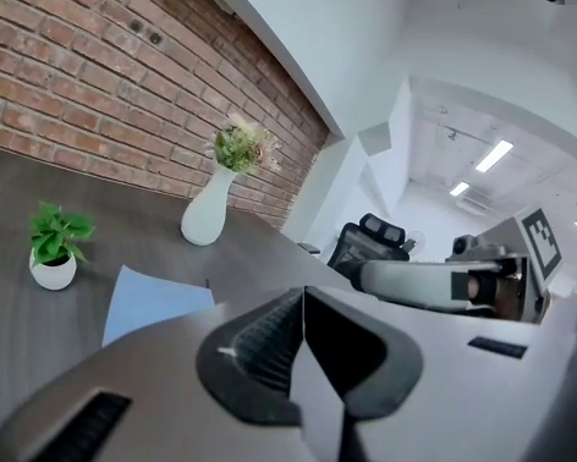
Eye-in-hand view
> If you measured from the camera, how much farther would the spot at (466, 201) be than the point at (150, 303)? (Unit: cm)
With the point at (150, 303) set to zero depth, the spot at (466, 201) sits at 342.5 centimeters.
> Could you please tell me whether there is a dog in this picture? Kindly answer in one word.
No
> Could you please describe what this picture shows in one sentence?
A robot's gripper is seen close up over a dark tabletop with a small potted plant, a white vase of flowers and a light blue cloth-like sheet, with a brick wall, a black office chair and another robotic gripper or arm in view.
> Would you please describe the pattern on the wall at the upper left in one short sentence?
The wall has rows of reddish-brown bricks separated by lighter mortar lines.
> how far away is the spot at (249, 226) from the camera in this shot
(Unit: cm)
The estimated depth of the spot at (249, 226) from the camera is 75.0 centimeters.
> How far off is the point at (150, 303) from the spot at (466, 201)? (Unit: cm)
The distance of the spot at (466, 201) from the point at (150, 303) is about 604.7 centimeters.
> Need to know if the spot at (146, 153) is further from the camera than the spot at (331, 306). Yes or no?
yes
